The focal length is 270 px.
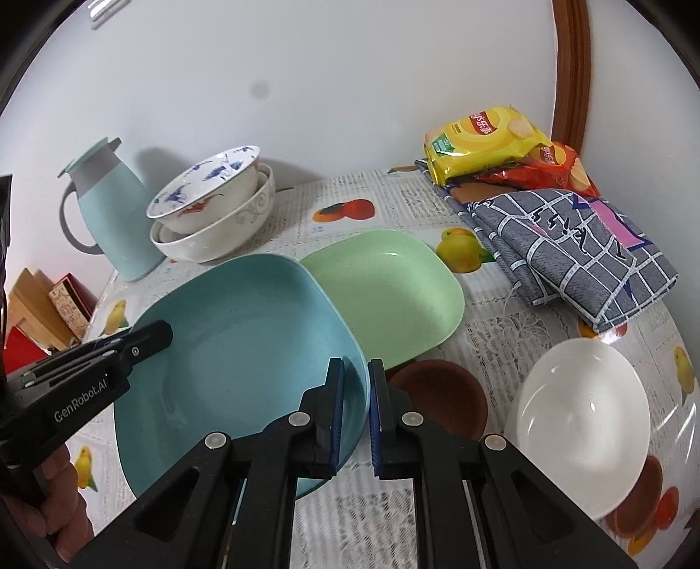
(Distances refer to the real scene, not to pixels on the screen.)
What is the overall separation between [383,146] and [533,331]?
0.37 metres

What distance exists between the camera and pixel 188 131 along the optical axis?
12.53 inches

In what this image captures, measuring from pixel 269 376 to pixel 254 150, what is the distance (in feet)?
1.06

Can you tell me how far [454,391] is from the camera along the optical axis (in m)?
0.17

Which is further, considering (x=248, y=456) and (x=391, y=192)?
(x=391, y=192)

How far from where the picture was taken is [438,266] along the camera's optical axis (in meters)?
0.23

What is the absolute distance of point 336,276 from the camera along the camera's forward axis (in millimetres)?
270

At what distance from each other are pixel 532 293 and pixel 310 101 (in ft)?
1.32

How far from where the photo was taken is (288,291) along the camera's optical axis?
164 millimetres

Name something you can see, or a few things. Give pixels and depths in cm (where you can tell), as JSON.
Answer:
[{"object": "white bowl", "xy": [582, 416]}, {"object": "blue plate", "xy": [245, 350], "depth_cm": 15.2}, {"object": "small brown bowl", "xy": [442, 394], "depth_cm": 16.9}, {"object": "folded checked cloth", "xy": [578, 245], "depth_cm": 21.9}, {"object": "light-blue jug", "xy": [110, 210]}, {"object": "green plate", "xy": [394, 293], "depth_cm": 25.2}]

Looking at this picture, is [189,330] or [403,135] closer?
[189,330]

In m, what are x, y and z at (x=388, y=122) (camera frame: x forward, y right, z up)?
(0.377, 0.054, 0.292)

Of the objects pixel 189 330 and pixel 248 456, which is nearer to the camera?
pixel 248 456

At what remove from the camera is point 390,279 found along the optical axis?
10.37 inches

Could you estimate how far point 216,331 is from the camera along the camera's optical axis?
15.7cm

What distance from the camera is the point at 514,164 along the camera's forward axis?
0.998 ft

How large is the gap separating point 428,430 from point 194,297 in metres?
0.16

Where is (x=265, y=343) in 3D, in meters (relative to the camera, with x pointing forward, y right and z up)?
(0.154, -0.054, -0.027)
